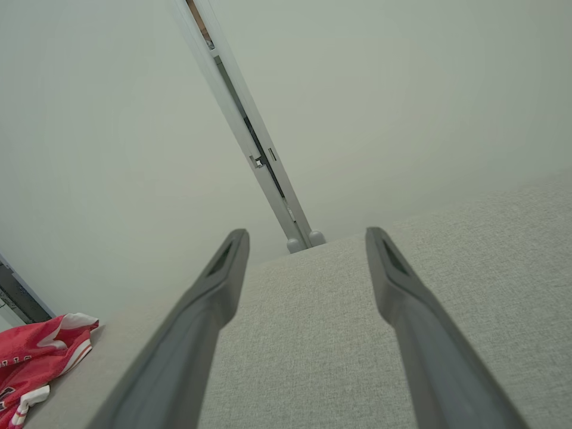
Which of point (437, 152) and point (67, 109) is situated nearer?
point (437, 152)

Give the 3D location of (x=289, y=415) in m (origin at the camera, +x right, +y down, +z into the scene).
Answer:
(0.004, 0.163, 0.238)

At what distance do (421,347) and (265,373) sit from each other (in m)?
0.256

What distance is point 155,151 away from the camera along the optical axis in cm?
78.8

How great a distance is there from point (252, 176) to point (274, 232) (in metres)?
0.173

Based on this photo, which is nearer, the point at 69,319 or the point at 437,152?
the point at 69,319

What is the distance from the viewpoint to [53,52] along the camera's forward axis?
719mm

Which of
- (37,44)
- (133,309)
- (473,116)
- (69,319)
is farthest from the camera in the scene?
(37,44)

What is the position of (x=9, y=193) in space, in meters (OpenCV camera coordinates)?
(-0.847, -0.063, 0.911)

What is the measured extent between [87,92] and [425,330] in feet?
3.033

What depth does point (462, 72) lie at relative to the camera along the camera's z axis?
606mm

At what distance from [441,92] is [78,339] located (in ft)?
2.761

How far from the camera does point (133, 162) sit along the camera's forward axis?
811mm

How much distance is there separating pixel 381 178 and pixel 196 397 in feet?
2.371

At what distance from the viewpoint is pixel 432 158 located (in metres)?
0.687

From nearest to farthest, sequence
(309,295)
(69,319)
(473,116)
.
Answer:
1. (309,295)
2. (69,319)
3. (473,116)

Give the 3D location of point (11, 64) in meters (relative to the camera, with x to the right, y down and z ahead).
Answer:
(-0.698, -0.383, 0.743)

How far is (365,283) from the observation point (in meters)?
0.337

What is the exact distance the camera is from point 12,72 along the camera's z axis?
75.3cm

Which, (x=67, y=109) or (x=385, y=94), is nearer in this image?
(x=385, y=94)

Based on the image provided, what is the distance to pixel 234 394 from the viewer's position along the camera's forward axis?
0.922 ft

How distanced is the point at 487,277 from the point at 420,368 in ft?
0.850

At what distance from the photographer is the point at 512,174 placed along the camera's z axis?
0.671m
